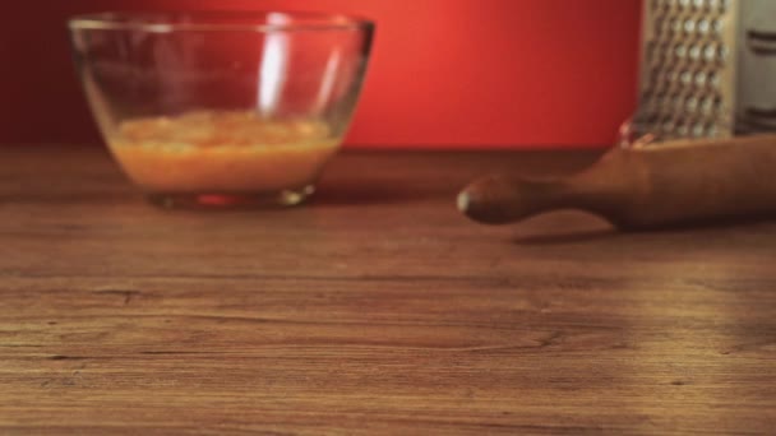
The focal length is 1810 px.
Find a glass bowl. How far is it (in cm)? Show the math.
Position in the image: (222, 98)
Endpoints: (87, 96), (355, 103)
Span in pixels = √((355 - 87)² + (103 - 96)²) = 268 px
Physical span ≈ 17.1 cm
Depth = focal length × physical span / span in pixels = 1810 × 17.1 / 268 = 115.5 cm
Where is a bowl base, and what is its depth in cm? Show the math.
Position in the image: (231, 199)
Endpoints: (149, 202), (314, 191)
Span in pixels = √((314 - 149)² + (202 - 191)²) = 165 px
Physical span ≈ 10.5 cm
Depth = focal length × physical span / span in pixels = 1810 × 10.5 / 165 = 115.2 cm
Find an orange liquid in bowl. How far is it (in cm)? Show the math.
Position in the image: (221, 152)
Endpoints: (111, 149), (333, 152)
Span in pixels = √((333 - 111)² + (152 - 149)²) = 222 px
Physical span ≈ 13.9 cm
Depth = focal length × physical span / span in pixels = 1810 × 13.9 / 222 = 113.3 cm
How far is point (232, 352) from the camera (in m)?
0.832
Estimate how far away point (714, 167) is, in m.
1.071
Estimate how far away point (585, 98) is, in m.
1.589
